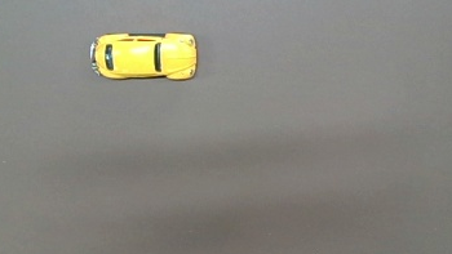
Prompt: Planning a pinch grasp on the yellow beetle car: how wide is it (centimetres)? A rough figure will do. Spell it out.
Response: Four centimetres

Prompt: How long do you think the yellow beetle car is (centimetres)? A rough figure will do. Spell it out.
Response: Eleven centimetres

Prompt: What depth would a depth sensor at the camera report for the yellow beetle car (centimetres)? A rough figure will do. Spell it out.
Response: Fifty centimetres

